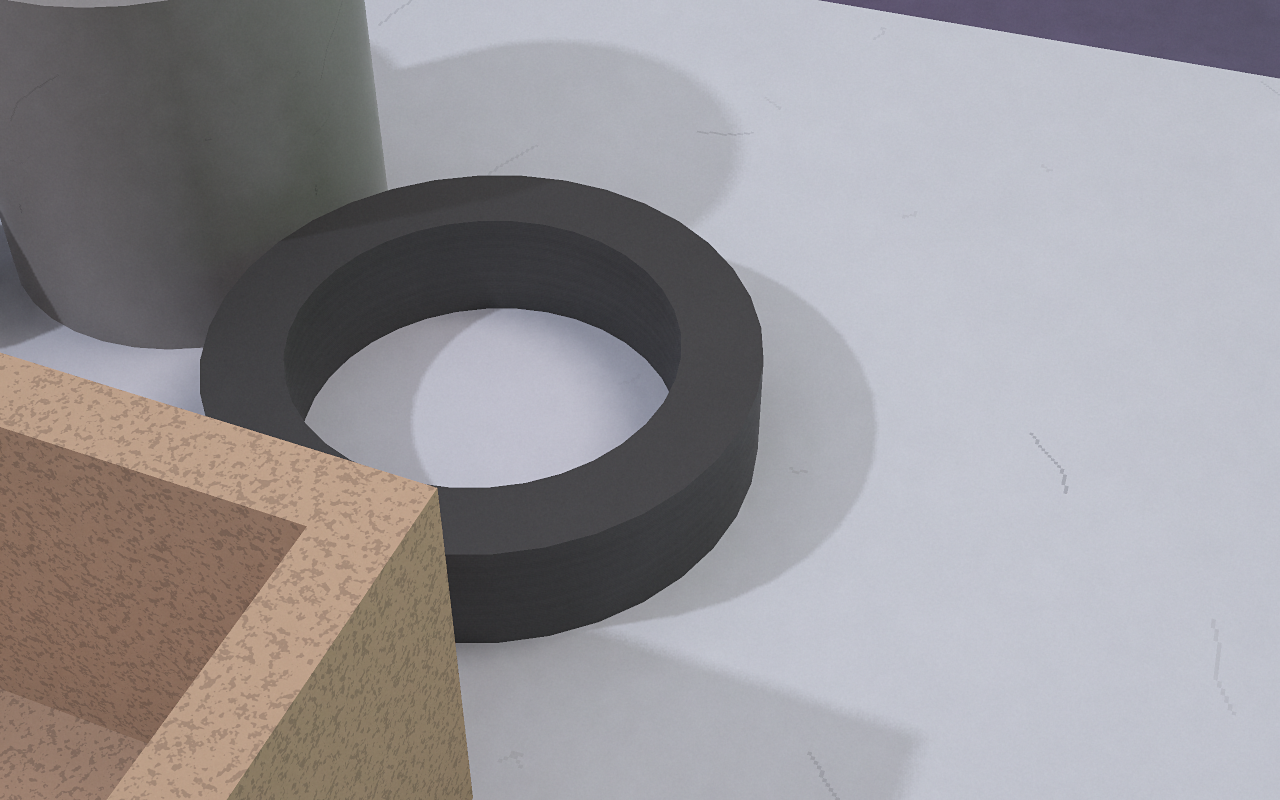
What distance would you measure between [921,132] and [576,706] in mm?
188

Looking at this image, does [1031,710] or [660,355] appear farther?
[660,355]

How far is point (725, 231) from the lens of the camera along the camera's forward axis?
0.402m

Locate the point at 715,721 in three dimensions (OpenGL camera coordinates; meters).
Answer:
(0.013, -0.055, -0.304)

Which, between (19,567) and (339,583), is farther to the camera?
(19,567)

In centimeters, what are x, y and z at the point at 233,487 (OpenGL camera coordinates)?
(-5.6, -1.2, -24.1)

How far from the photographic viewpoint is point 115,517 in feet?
0.832

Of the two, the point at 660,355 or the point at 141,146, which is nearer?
the point at 141,146

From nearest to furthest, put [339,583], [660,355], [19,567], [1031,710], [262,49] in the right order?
[339,583], [19,567], [1031,710], [262,49], [660,355]

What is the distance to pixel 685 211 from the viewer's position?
0.407m

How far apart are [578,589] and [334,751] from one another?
0.086m

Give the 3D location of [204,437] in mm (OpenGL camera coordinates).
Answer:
(-61, -5, -248)

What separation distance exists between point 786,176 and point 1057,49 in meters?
0.091

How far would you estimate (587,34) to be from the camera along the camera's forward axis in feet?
1.513

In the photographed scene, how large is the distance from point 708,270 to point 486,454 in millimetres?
58

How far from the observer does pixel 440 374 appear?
14.46 inches

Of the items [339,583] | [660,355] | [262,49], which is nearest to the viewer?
[339,583]

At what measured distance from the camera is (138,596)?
0.266m

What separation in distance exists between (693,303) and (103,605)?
0.130 m

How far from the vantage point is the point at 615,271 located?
363mm

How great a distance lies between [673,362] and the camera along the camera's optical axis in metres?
0.355

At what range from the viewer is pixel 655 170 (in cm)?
41.8

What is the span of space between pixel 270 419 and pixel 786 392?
0.106 meters
